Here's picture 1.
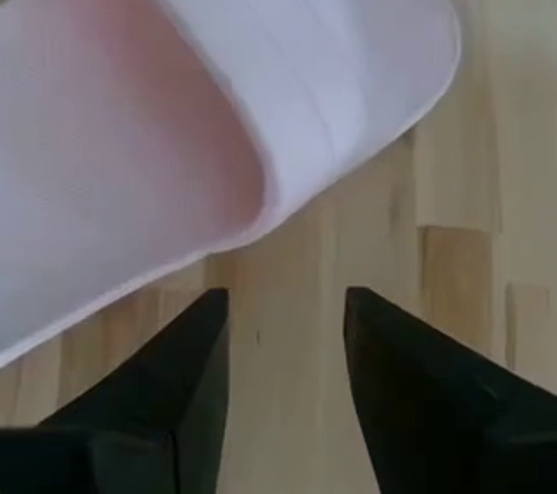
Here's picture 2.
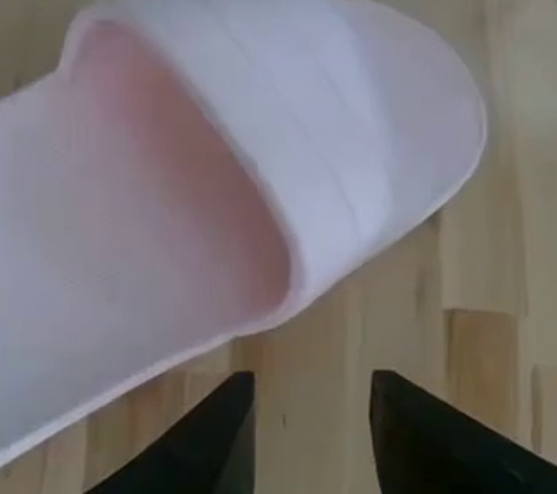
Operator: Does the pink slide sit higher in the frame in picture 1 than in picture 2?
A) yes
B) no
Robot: A)
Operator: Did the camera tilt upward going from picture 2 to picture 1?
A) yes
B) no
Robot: B)
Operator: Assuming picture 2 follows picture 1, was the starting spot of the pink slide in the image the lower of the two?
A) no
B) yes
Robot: A)
